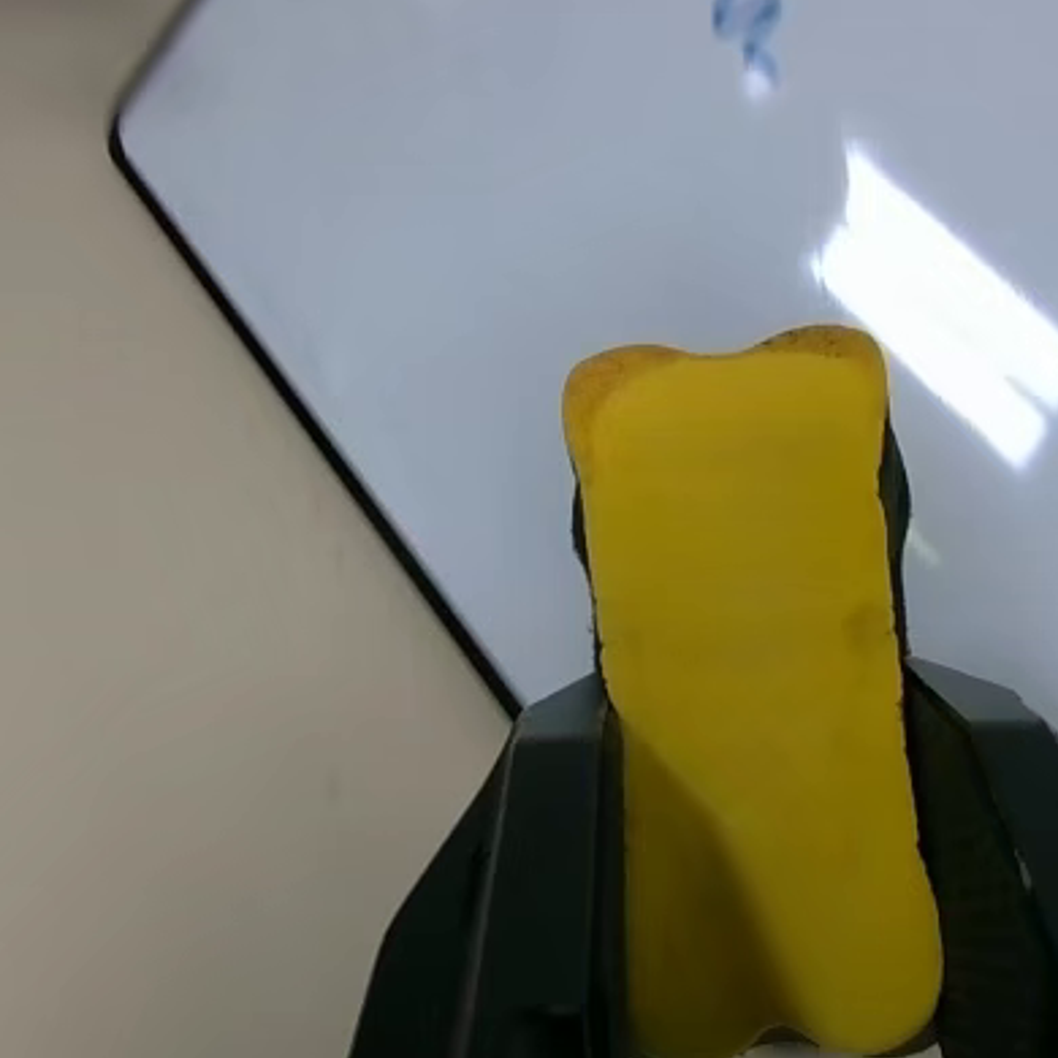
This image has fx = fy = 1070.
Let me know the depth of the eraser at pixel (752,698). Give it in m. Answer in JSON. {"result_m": 0.087}
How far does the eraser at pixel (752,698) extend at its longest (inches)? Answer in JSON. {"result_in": 2.3}
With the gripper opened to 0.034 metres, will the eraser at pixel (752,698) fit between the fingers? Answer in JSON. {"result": true}
